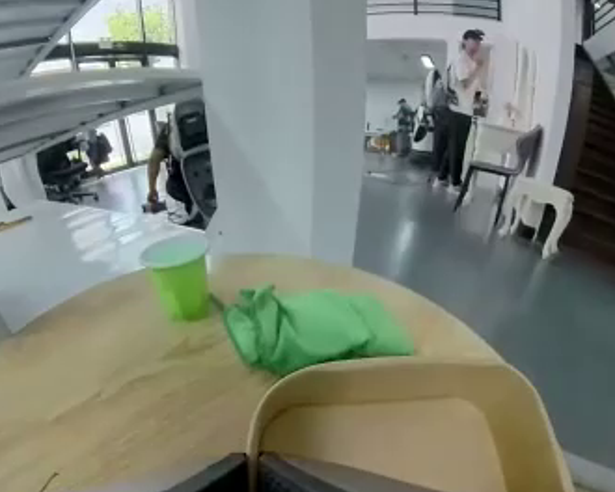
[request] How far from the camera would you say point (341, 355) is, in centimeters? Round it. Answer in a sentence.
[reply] Point (341, 355) lies at roughly 21 cm from the camera.
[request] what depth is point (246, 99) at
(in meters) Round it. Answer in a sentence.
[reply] The range from the camera to point (246, 99) is 0.44 m.
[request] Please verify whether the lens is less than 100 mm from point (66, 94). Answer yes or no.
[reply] No
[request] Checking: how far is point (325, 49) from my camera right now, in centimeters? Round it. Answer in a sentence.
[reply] Seen from the camera, point (325, 49) lies at a depth of 40 cm.
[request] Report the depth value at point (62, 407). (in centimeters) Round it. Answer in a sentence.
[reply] The estimated depth of point (62, 407) from the camera is 17 cm.
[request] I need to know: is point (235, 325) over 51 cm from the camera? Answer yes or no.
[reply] No
